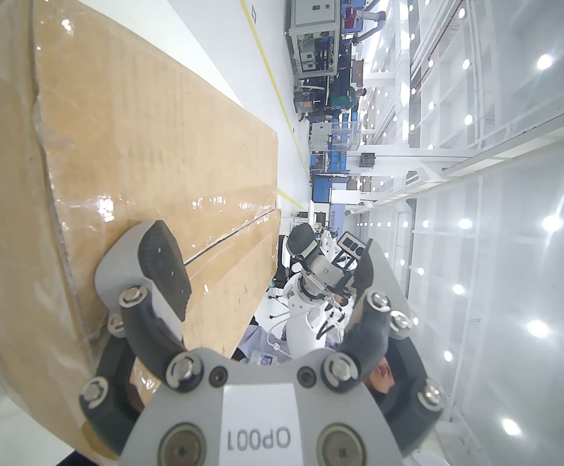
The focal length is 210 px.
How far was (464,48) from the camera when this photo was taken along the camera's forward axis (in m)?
3.748

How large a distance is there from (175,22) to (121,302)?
1.428 feet

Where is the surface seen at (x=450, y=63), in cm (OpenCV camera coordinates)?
(400.0, -361.4, 416.6)

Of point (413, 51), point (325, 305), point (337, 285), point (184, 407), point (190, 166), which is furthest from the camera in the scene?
point (413, 51)

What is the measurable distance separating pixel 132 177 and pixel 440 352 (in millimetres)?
6753

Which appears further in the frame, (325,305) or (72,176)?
(325,305)

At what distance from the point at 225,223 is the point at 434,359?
22.878 feet

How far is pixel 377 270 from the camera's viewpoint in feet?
0.296

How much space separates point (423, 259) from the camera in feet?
17.857

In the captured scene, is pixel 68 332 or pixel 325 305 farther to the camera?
pixel 325 305

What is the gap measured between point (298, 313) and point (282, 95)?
405.3 centimetres

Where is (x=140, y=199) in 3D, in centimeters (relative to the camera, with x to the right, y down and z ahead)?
(-5.7, -1.4, 9.3)

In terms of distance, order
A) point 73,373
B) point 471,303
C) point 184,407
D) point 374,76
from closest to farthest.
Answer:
point 184,407
point 73,373
point 471,303
point 374,76

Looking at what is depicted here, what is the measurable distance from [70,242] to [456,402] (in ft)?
22.219

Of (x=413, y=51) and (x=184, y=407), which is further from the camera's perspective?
(x=413, y=51)

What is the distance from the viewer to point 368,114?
6.692 meters

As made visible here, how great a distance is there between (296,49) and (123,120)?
16.217ft

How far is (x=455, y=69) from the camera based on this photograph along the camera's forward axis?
4.054m

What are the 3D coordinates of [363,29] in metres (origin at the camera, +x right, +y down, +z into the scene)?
(1.877, -3.888, 3.835)

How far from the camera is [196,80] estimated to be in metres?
0.126

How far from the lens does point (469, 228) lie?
404.4cm

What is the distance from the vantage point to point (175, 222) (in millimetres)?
116

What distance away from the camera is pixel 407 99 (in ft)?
17.950
